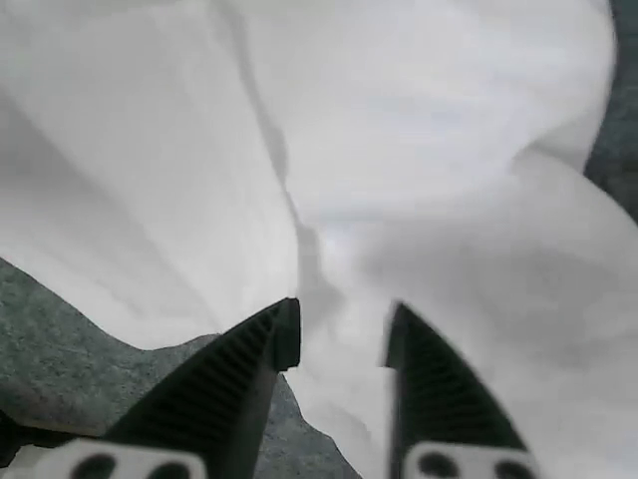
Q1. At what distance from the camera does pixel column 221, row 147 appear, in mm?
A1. 143 millimeters.

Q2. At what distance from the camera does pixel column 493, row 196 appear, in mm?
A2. 143 millimeters.

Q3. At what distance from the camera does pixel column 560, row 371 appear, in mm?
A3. 181 millimeters.

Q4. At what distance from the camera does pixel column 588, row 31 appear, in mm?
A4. 115 millimeters.

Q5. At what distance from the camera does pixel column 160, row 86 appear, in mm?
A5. 134 millimeters.

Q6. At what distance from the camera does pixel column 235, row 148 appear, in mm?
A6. 143 millimeters.

